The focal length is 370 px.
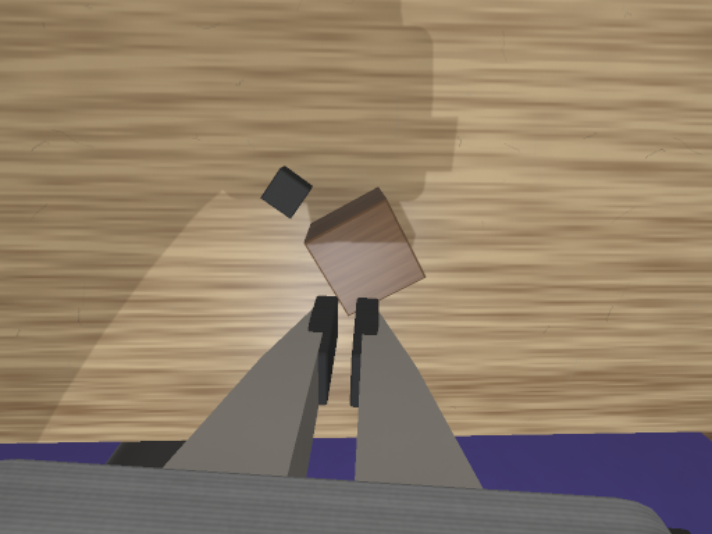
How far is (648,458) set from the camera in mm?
707

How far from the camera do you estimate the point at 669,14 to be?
0.636ft

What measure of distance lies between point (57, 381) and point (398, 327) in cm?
23.4

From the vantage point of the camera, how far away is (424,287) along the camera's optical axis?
24.0 cm

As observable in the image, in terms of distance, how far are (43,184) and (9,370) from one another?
0.134 m

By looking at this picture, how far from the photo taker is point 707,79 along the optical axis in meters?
0.205

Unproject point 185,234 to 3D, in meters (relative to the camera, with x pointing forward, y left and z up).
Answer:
(0.223, 0.102, 0.020)

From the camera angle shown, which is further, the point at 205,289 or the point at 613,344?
the point at 613,344

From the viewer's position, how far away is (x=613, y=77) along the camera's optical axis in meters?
0.203

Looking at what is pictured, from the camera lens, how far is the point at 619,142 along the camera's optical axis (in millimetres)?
214

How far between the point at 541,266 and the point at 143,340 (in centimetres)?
26.2

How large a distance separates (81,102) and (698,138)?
34.3cm

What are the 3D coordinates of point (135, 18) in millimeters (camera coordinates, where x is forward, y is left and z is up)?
(186, 110, 124)

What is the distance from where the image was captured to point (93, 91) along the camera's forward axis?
19.6 centimetres

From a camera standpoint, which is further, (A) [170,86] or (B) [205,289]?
(B) [205,289]

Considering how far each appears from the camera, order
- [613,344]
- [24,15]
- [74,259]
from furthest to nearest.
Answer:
[613,344] > [74,259] > [24,15]

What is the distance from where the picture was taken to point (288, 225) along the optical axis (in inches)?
8.80
